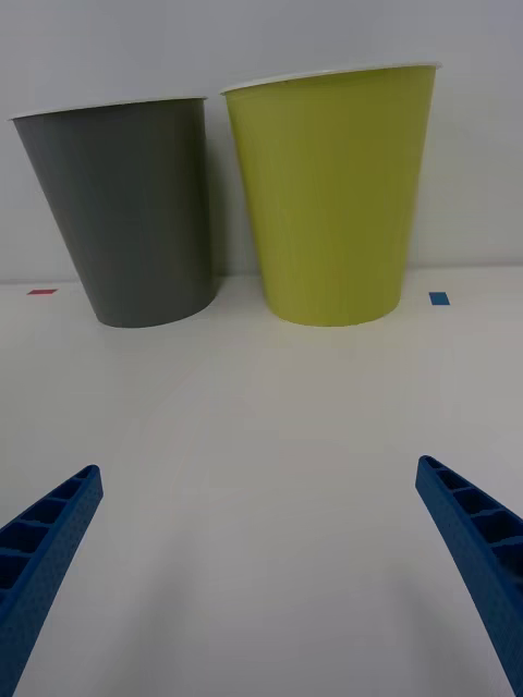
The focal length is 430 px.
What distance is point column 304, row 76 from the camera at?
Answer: I'd estimate 0.327 m.
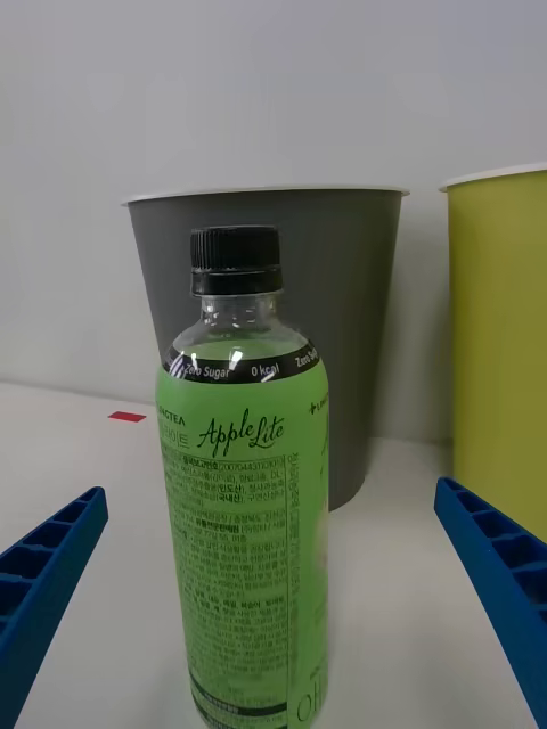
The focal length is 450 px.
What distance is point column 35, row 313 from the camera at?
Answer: I'd estimate 0.571 m.
